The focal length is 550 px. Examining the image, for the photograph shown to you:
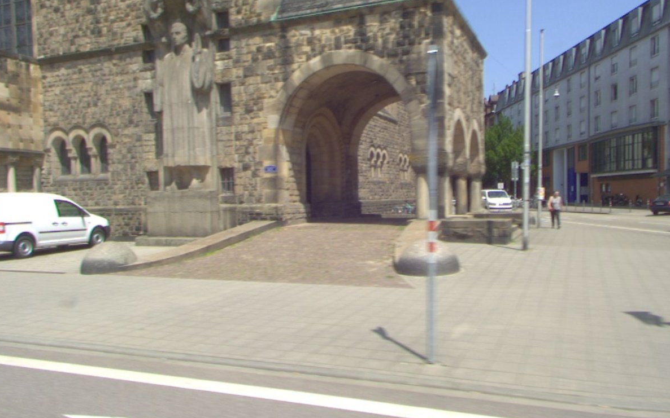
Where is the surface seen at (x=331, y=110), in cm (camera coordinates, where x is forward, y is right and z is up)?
(2147, -13, 365)

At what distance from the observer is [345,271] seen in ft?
37.3

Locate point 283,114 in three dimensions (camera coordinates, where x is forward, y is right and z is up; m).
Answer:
(17.71, -1.64, 2.90)

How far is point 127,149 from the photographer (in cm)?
2033

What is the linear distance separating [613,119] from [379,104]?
4516cm

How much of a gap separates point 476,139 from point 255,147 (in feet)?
27.3

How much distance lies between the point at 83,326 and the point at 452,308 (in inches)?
198

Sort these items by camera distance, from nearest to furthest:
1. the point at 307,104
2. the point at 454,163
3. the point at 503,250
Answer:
the point at 503,250 < the point at 454,163 < the point at 307,104

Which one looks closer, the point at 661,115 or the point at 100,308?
the point at 100,308

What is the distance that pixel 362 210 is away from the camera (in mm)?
28938

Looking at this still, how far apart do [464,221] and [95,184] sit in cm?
1385

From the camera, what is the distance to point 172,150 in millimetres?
18944

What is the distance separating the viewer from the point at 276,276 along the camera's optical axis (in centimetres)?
1108

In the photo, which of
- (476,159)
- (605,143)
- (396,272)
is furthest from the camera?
(605,143)

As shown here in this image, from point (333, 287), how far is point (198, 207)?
32.2 ft

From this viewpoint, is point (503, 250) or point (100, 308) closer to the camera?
point (100, 308)

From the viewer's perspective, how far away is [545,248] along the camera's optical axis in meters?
14.3

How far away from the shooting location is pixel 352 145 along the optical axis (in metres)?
23.3

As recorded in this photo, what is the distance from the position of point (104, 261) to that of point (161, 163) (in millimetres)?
7751

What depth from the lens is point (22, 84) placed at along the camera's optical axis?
21.1 metres

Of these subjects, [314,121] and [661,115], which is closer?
[314,121]

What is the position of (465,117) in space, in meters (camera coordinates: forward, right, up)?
(18.20, 4.29, 2.91)

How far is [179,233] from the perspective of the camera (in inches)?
735
